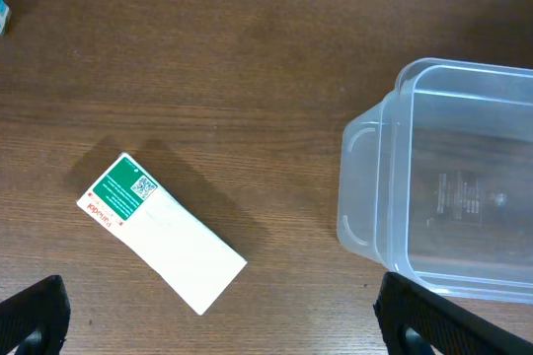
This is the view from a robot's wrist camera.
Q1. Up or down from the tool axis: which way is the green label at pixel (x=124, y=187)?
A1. Down.

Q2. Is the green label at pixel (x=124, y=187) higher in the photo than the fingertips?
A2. Yes.

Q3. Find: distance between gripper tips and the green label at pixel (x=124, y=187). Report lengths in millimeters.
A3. 154mm.

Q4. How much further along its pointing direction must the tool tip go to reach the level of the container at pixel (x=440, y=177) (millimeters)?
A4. 181mm.

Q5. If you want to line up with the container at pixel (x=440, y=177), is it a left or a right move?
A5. Right.

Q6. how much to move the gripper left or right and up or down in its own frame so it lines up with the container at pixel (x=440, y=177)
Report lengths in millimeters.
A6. Right: 189mm, then down: 51mm.

